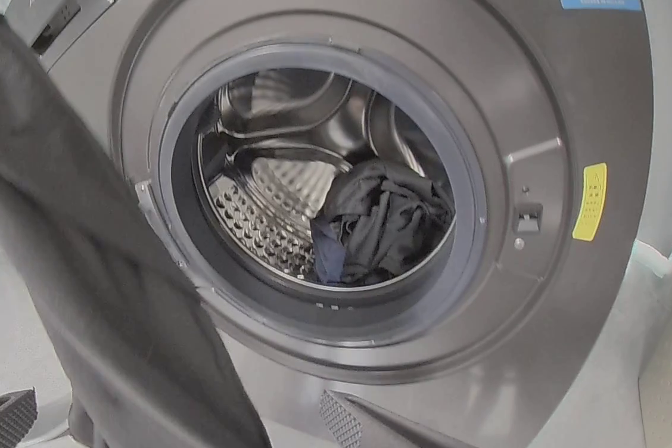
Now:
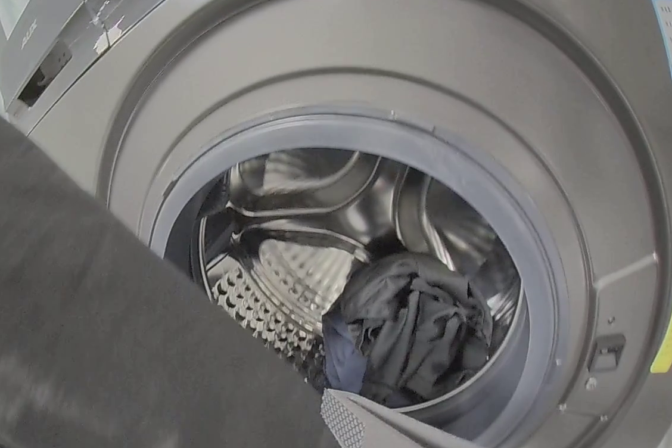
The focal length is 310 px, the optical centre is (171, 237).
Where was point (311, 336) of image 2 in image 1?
[303, 242]
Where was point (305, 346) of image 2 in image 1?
[298, 250]
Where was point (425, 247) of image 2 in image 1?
[399, 158]
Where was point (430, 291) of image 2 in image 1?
[399, 190]
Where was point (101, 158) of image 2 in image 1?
[113, 89]
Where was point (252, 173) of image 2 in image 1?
[241, 99]
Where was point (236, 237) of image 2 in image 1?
[230, 158]
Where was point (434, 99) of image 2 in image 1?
[362, 29]
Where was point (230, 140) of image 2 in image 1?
[218, 66]
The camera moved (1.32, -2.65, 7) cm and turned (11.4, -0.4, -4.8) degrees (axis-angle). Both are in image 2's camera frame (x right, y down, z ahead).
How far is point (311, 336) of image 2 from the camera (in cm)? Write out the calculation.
In image 1: (303, 242)
Lens distortion: too large to triangulate
Depth ≈ 52.5 cm
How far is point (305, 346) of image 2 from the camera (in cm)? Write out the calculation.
In image 1: (298, 250)
Lens distortion: too large to triangulate
Depth ≈ 51.1 cm
